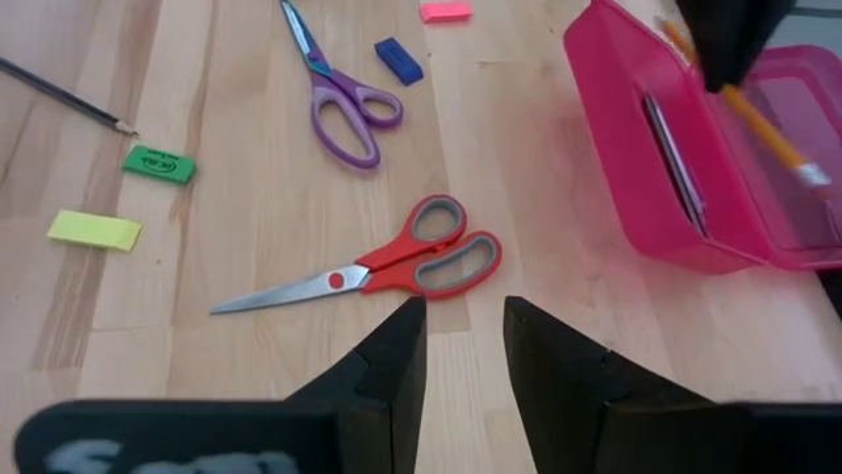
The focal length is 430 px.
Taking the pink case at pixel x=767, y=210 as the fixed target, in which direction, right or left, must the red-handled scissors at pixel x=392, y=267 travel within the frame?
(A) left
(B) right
B

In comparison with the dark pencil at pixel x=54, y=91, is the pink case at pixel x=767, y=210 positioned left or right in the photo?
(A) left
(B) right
B

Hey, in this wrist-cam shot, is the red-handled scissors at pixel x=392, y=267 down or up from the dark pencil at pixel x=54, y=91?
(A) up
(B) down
B

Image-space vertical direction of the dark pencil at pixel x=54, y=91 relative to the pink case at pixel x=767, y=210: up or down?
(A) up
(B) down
A

